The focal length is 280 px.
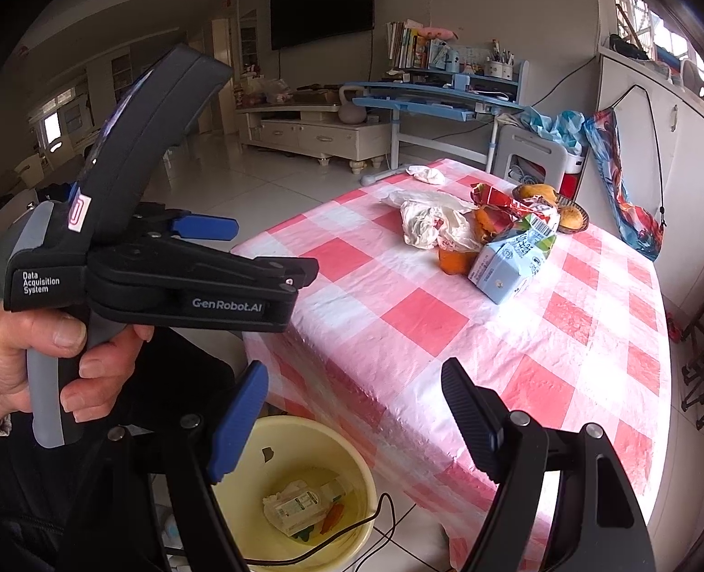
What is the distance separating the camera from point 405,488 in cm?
27.4

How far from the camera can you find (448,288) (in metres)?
0.253

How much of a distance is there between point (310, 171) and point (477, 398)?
182.5 cm

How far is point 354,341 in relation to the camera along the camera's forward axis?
208 mm

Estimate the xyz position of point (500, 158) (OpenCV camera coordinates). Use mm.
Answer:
(694, -602, 1088)

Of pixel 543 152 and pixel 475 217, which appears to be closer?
pixel 475 217

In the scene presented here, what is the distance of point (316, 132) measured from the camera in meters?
1.639

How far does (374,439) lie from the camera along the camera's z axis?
226 millimetres

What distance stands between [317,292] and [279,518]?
417 mm

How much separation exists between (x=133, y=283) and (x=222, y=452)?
59mm

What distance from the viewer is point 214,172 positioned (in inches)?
75.71

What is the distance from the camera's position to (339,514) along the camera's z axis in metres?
0.386

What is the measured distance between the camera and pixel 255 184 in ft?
5.342

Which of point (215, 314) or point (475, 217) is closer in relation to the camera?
point (215, 314)

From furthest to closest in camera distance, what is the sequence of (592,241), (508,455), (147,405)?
(592,241) → (147,405) → (508,455)

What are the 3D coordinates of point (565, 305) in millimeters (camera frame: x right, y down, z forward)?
(223, 19, 231)

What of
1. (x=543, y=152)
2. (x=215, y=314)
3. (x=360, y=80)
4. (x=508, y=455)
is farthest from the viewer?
(x=360, y=80)

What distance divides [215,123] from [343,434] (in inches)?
175.62

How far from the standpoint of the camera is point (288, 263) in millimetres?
149

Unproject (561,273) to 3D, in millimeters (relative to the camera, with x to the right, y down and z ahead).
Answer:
(252, -16, 269)

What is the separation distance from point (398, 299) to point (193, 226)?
0.582ft

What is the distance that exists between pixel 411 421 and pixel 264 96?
2.615m

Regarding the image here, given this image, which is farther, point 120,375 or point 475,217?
point 475,217
